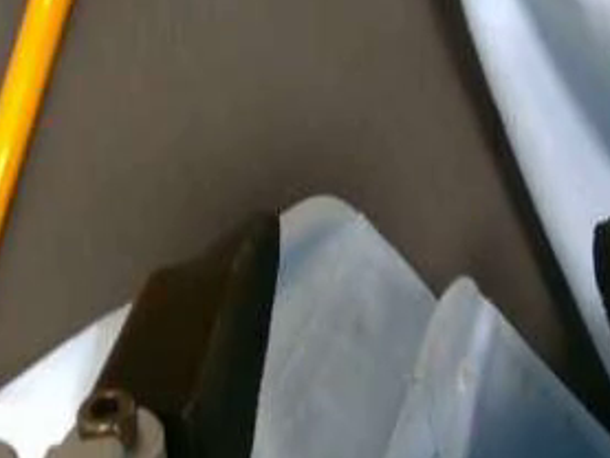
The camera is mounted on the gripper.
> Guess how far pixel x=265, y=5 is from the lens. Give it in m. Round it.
0.22 m
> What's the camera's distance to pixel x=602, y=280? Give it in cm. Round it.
14 cm
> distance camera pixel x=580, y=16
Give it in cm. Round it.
16 cm
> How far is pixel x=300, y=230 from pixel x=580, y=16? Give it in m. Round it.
0.08 m
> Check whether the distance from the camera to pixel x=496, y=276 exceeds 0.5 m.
no
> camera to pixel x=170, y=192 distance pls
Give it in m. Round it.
0.23 m
